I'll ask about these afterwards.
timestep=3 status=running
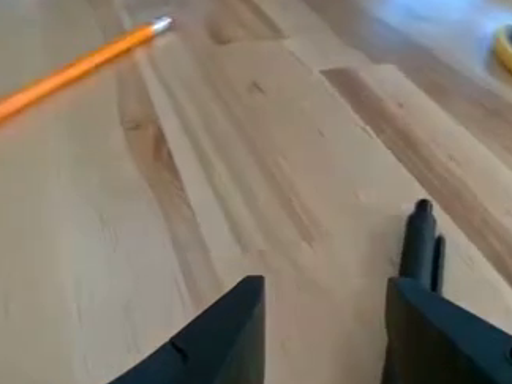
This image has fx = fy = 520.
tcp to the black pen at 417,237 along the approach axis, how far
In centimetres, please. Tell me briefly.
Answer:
6 cm ahead.
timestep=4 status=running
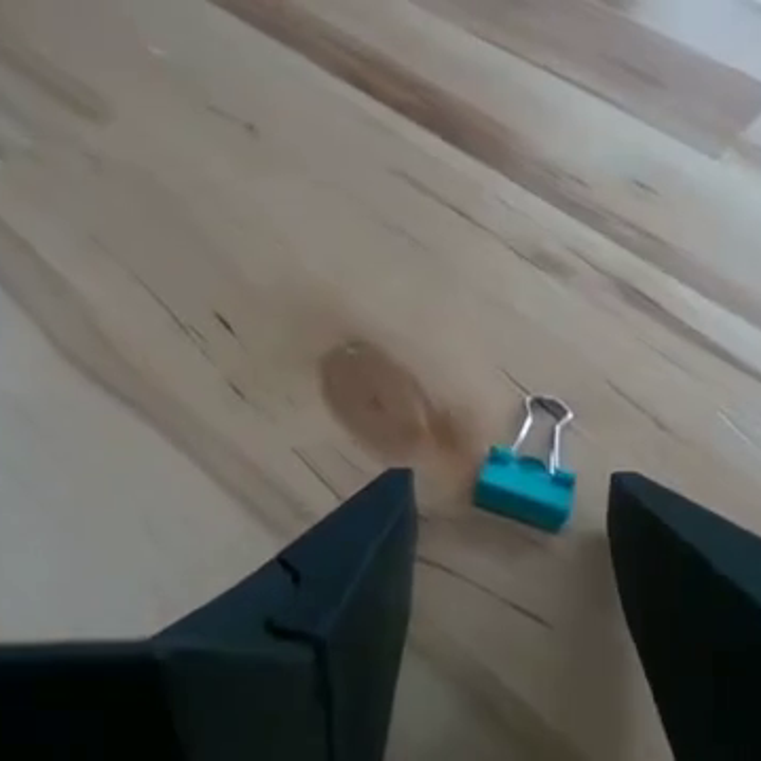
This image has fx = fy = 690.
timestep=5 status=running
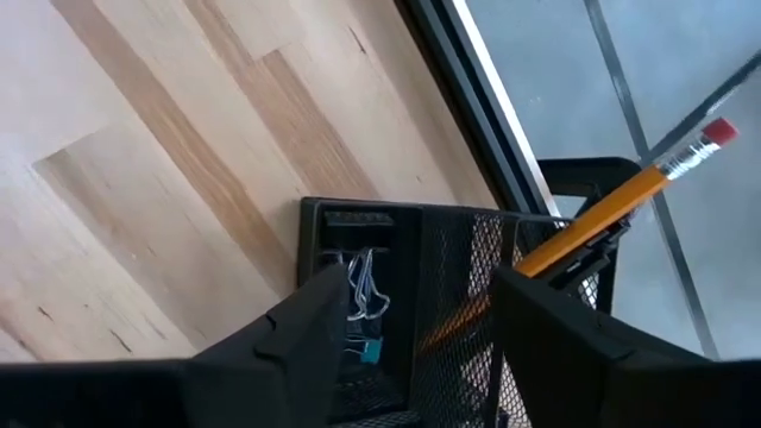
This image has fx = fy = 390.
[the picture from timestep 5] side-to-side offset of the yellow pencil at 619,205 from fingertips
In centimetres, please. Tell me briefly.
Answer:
Close to 7 cm right.
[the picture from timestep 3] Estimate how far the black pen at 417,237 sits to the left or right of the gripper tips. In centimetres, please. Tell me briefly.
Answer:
Probably 3 cm right.
